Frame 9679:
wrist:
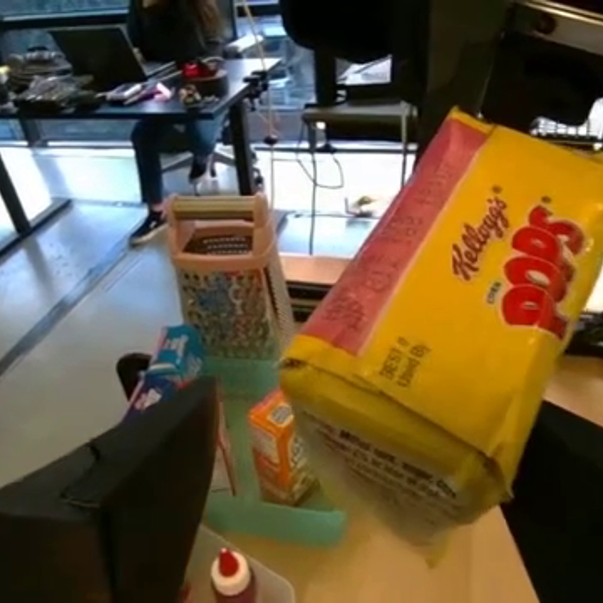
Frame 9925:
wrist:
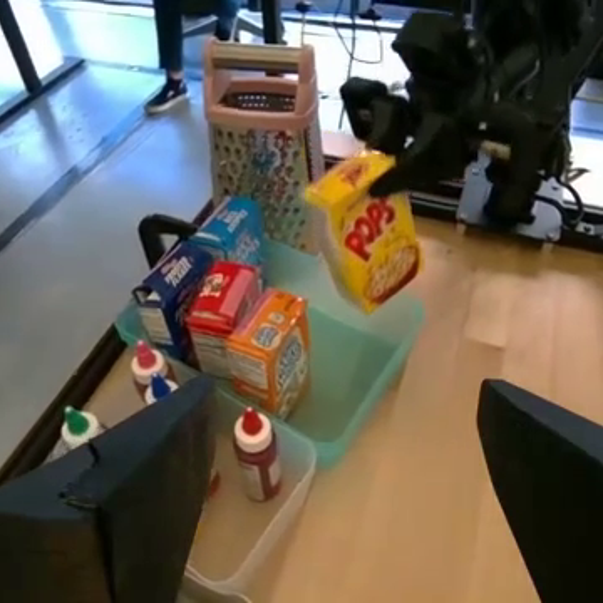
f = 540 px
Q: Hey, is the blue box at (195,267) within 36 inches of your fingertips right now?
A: Yep.
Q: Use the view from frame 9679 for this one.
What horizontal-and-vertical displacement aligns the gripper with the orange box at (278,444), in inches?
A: Roughly 1.1 inches to the left and 8.9 inches down.
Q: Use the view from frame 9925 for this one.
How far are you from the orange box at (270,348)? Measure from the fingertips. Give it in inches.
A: About 12.5 inches straight-line.
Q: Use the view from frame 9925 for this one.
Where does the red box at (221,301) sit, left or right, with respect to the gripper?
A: Pretty sure it's left.
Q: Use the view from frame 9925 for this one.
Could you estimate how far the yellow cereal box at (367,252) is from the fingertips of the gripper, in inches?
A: 13.6 inches away.
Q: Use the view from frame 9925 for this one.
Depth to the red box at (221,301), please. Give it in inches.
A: 17.9 inches.
